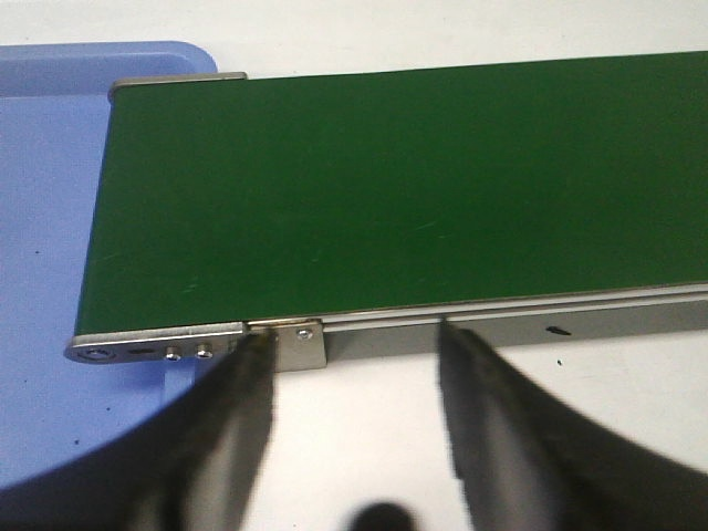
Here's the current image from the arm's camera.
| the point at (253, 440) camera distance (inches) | 4.0 |
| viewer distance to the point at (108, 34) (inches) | 16.7 |
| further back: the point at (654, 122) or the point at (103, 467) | point at (654, 122) |
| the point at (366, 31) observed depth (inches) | 16.9 |
